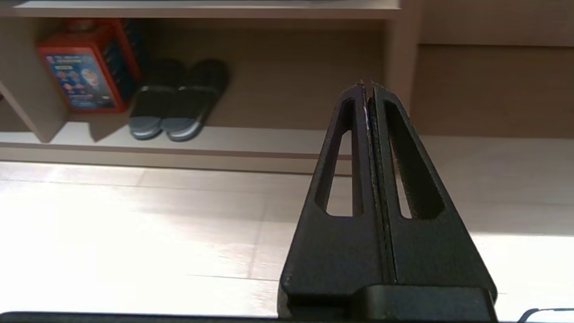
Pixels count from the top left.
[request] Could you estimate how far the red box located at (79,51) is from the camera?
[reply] 877 millimeters
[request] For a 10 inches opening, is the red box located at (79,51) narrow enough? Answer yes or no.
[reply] Yes
